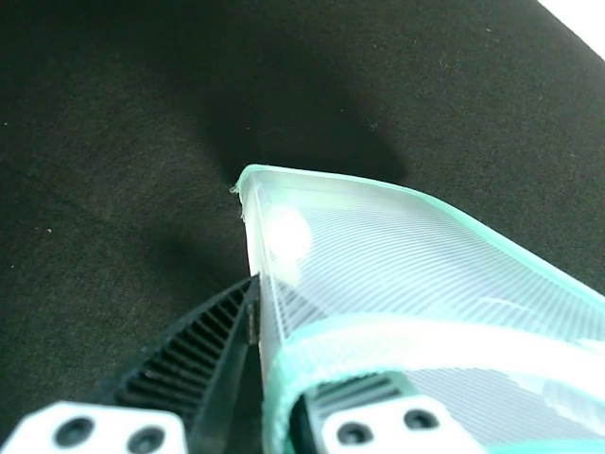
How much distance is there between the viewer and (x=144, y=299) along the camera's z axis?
23.3 centimetres

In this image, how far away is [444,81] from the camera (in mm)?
233

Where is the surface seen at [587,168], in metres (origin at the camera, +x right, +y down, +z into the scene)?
(0.175, -0.031, 0.256)

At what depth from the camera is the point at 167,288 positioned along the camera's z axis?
233mm

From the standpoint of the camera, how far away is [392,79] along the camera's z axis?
0.749 feet

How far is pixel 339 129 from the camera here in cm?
23.0

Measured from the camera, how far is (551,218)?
25.9cm

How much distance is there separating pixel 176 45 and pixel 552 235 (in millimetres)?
239

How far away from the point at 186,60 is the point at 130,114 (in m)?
0.039

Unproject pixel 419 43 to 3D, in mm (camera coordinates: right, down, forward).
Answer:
(67, -94, 227)

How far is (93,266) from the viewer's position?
22.5 centimetres

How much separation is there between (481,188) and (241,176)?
0.451ft

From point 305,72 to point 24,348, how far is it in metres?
0.207

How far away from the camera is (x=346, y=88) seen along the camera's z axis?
22.6 cm

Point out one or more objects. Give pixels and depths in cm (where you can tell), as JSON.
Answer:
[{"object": "pouch", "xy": [397, 274]}, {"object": "black desk cloth", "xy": [114, 142], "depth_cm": 21.5}]
